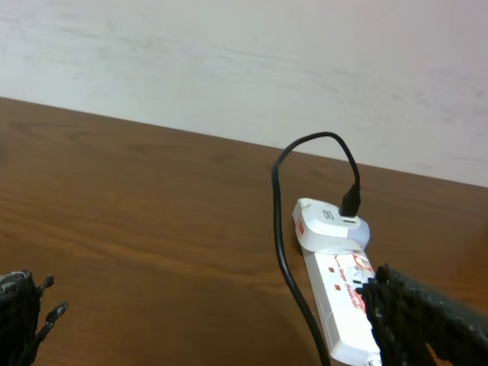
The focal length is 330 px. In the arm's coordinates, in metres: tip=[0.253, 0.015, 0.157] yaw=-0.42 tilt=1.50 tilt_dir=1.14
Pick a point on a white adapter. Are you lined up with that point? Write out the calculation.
White adapter: pixel (332, 235)
Spot straight below the gripper: below the image
Error right in the image: about 0.157 m
Error up in the image: about 0.209 m
Image right, in the arm's axes = (cos(yaw), sin(yaw)) = (cos(-0.42), sin(-0.42)) = (0.913, -0.408)
Image up, in the arm's axes = (-sin(yaw), cos(yaw)) = (0.408, 0.913)
Move = error right * image right + error up * image up = 0.157 * (0.913, -0.408) + 0.209 * (0.408, 0.913) = (0.229, 0.127) m
Target = tip + move = (0.253, 0.015) + (0.229, 0.127) = (0.482, 0.142) m
Distance to move = sqrt(0.229^2 + 0.127^2) = 0.262 m
Lined up (within 0.02 m)? 0.262 >= 0.02, so no
